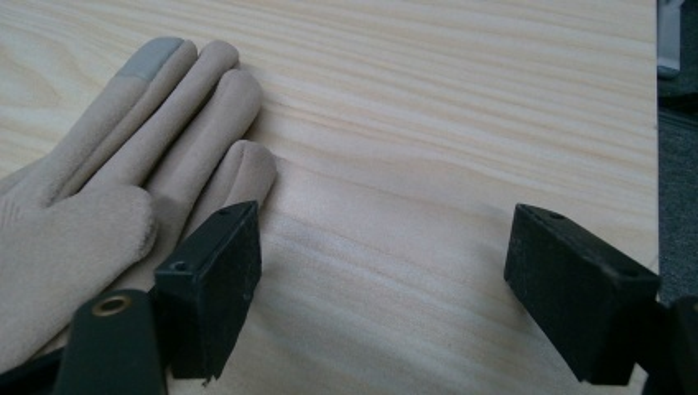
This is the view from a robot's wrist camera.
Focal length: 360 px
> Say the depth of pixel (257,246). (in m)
0.09 meters.
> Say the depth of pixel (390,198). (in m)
0.12 meters.
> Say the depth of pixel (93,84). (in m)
0.15 meters.
